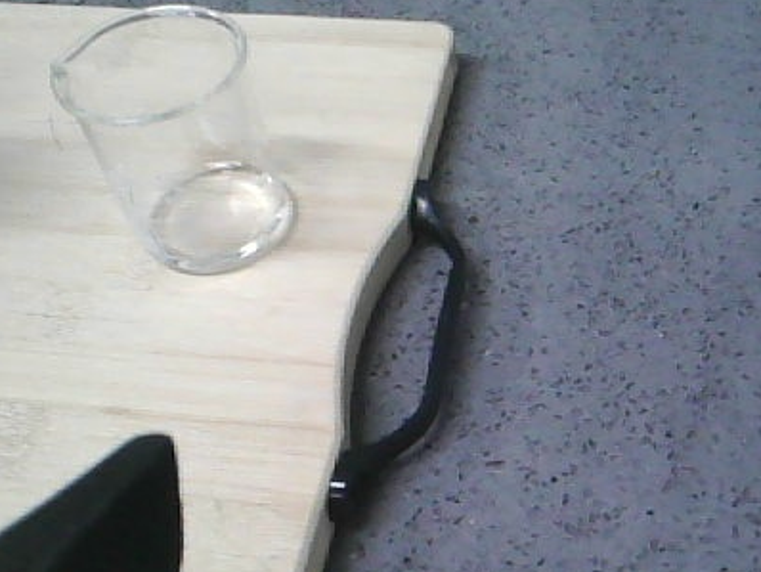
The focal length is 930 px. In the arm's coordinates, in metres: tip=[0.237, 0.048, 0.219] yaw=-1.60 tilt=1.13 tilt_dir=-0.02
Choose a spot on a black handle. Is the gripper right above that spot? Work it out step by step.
Black handle: at (358, 467)
Where the gripper would land: below the picture
Offset right in the picture ≈ -0.039 m
Offset up in the picture ≈ 0.061 m
Picture right, in the arm's axes = (cos(yaw), sin(yaw)) = (cos(-1.60), sin(-1.60)) = (-0.029, -1.000)
Picture up, in the arm's axes = (-sin(yaw), cos(yaw)) = (1.000, -0.029)
Move = offset right × picture right + offset up × picture up = -0.039 × (-0.029, -1.000) + 0.061 × (1.000, -0.029) = (0.062, 0.037) m
New position = tip + move = (0.237, 0.048) + (0.062, 0.037) = (0.299, 0.085) m
Length of the move = √(0.062² + 0.037²) = 0.072 m
Lined up (within 0.02 m)? 0.072 ≥ 0.02, so no
